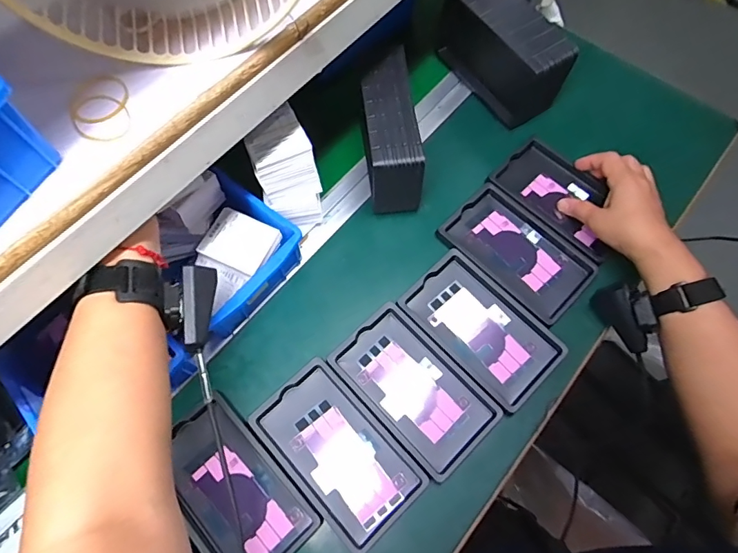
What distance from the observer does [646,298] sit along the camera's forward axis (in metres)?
0.44

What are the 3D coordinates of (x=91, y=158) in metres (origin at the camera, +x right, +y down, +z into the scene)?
(-0.175, -0.074, 0.286)

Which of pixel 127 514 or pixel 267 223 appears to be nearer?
pixel 127 514

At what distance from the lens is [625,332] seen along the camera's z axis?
0.46 metres

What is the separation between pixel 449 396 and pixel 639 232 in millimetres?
250

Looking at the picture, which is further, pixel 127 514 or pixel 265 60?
pixel 265 60

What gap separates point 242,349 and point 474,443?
249 mm

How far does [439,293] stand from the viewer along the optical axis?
49.4 centimetres

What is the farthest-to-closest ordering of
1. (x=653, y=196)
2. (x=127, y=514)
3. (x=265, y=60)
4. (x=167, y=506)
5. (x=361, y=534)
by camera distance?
(x=653, y=196), (x=361, y=534), (x=265, y=60), (x=167, y=506), (x=127, y=514)

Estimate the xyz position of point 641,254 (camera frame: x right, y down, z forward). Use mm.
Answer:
(271, -22, 451)

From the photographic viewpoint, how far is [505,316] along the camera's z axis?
1.569 feet

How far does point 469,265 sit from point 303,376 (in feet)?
0.69

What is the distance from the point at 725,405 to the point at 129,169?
20.08 inches

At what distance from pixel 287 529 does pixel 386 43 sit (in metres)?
0.59

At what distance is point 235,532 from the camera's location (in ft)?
1.33

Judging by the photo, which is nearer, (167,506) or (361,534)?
(167,506)

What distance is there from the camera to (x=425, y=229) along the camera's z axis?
20.79 inches

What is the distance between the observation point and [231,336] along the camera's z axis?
18.50 inches

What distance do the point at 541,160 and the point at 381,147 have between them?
23.2cm

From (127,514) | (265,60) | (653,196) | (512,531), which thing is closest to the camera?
(127,514)

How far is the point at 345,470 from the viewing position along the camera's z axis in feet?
1.39

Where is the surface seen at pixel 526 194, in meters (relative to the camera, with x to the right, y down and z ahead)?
(0.189, -0.099, 0.542)

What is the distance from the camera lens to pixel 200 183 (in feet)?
1.49
